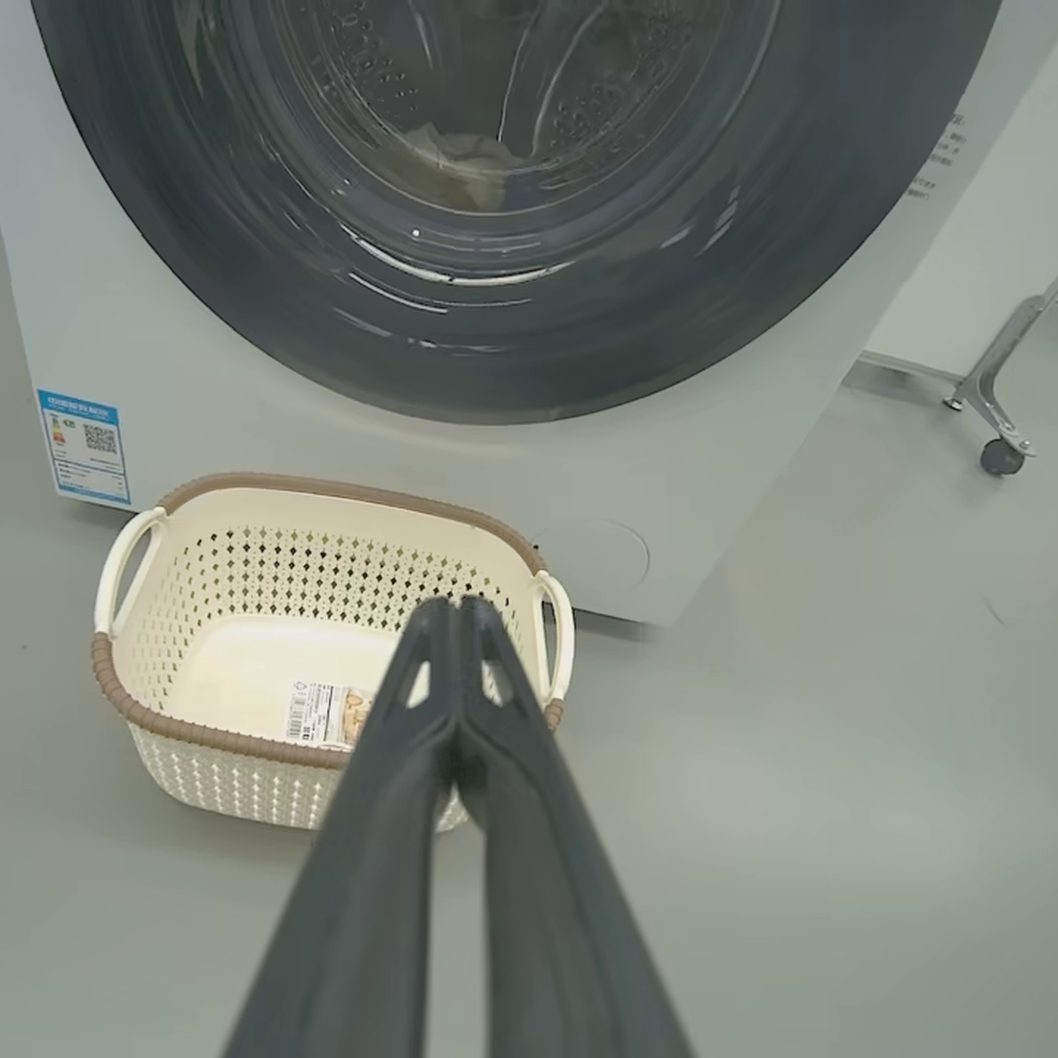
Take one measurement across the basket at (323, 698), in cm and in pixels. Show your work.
Physical span ≈ 23.9 cm
Edges: (304, 827), (356, 487)
Span in pixels = sqrt((356 - 304)^2 + (827 - 487)^2) = 344 px
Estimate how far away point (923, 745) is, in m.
0.654
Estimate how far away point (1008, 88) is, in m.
0.358
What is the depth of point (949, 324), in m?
1.100
